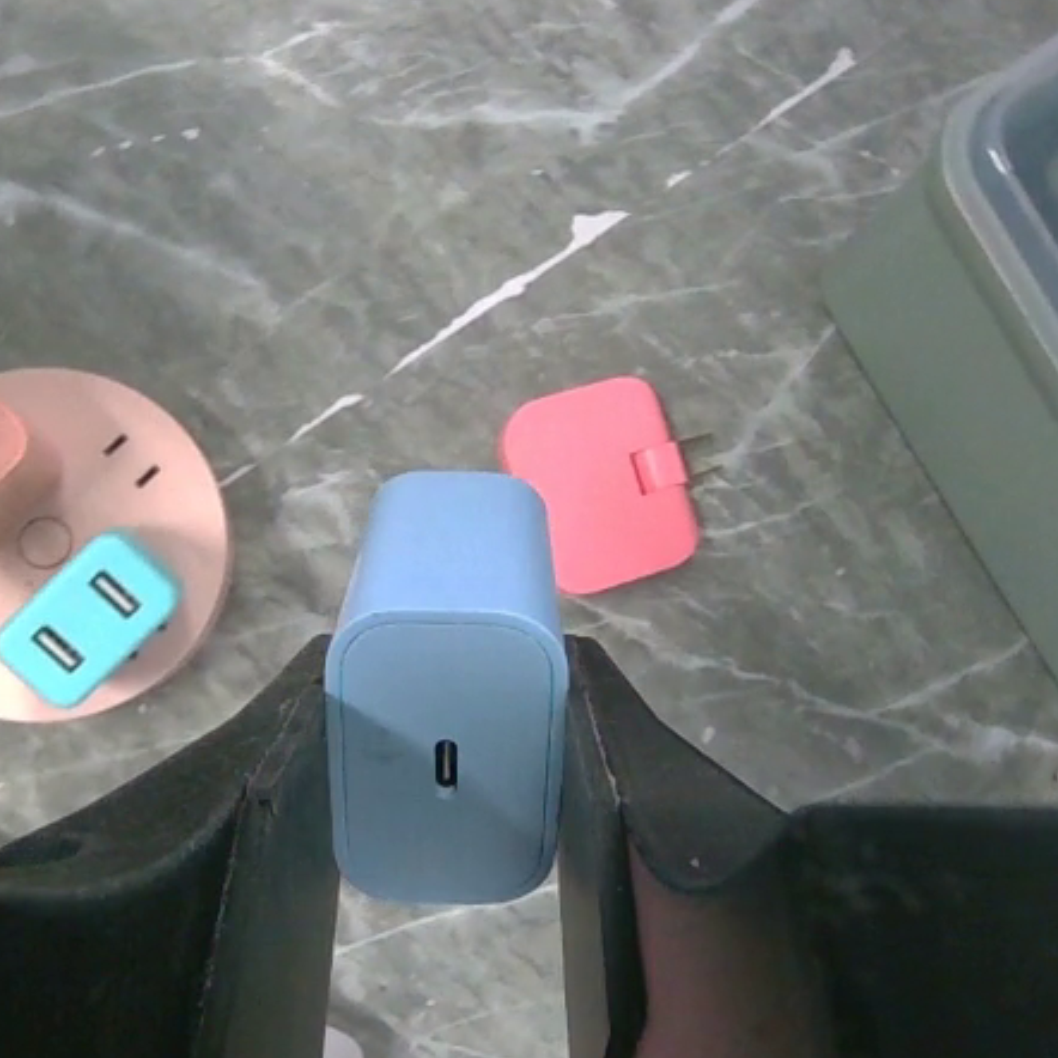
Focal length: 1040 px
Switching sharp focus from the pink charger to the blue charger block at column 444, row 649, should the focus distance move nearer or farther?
nearer
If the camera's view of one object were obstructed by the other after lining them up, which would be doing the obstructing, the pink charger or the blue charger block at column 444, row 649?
the blue charger block
